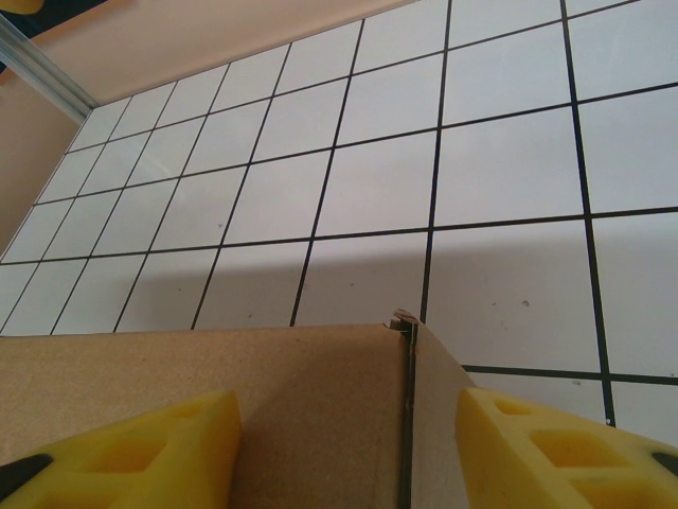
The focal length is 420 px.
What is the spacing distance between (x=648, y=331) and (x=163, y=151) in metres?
0.525

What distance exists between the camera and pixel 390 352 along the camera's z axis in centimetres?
9.4

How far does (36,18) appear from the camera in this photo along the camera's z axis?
0.618 metres

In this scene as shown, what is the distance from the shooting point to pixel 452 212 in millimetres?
303

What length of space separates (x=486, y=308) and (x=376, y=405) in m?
0.190

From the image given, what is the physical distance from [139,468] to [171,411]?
0.42 inches

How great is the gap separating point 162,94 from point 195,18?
0.117 metres

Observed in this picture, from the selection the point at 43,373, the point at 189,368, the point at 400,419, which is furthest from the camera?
the point at 43,373

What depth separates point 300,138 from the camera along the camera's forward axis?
1.384 feet

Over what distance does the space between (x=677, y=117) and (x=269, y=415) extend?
1.039 ft

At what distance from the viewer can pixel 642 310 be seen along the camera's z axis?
22.3 cm

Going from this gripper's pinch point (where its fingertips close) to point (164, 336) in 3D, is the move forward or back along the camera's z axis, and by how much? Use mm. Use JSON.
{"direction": "forward", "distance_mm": 25}

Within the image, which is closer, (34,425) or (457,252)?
(34,425)

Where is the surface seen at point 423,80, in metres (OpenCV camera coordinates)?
(0.078, -0.166, 0.387)

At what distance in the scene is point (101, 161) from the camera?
1.942ft

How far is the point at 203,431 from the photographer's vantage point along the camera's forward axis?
7.4 centimetres

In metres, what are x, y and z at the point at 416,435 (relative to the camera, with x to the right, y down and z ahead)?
(0.017, 0.038, 0.090)

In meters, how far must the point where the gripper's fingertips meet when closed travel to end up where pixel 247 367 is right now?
0.027

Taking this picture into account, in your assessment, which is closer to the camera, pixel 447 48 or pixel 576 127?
pixel 576 127

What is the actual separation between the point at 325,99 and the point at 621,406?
1.201 feet

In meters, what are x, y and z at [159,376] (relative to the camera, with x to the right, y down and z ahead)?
(-0.048, 0.032, 0.111)

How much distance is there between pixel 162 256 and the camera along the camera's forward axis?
424mm

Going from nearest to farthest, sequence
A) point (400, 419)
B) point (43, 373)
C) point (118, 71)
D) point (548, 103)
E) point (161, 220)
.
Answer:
point (400, 419)
point (43, 373)
point (548, 103)
point (161, 220)
point (118, 71)

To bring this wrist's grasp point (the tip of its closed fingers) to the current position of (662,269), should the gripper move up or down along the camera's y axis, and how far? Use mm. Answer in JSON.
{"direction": "up", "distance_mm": 28}

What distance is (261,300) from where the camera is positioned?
0.339 metres

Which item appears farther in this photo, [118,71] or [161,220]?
[118,71]

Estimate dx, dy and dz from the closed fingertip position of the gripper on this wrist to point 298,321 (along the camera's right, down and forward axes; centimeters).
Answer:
(-3.2, 1.3, 22.1)
